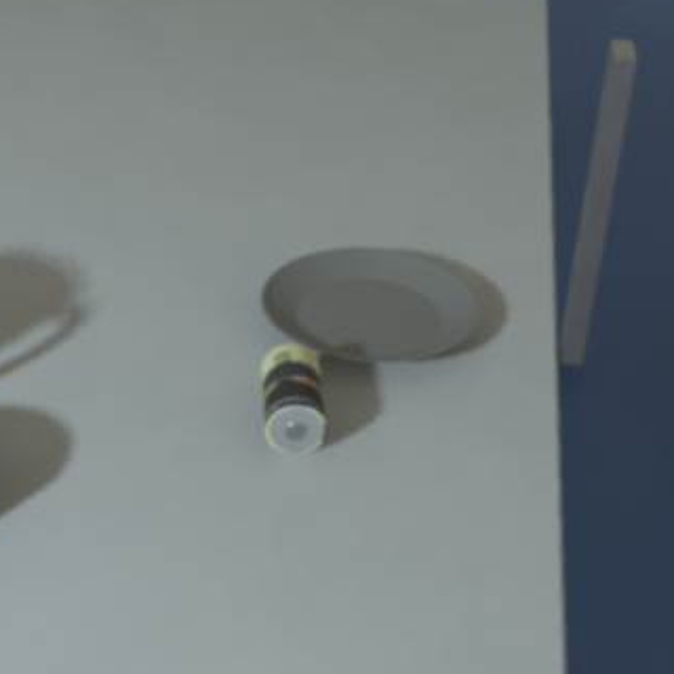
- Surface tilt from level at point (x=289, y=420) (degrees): 85
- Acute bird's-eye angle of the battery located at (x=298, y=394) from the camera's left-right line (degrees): 86
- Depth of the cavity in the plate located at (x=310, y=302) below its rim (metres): 0.011
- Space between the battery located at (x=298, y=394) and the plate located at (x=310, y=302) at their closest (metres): 0.018
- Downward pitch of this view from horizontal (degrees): 33
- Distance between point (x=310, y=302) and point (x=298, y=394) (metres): 0.149
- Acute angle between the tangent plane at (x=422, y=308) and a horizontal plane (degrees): 1
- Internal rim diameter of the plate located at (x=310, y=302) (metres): 0.134
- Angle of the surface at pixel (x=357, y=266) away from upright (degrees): 64
